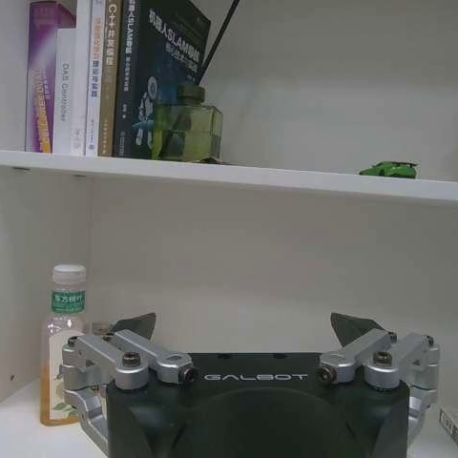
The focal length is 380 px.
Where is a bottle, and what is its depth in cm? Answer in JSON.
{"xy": [63, 324], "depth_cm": 47.2}
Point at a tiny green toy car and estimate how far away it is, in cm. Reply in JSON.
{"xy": [383, 169], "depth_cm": 42.9}
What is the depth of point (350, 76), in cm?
58.8
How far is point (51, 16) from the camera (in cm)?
48.9
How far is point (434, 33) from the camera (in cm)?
56.0
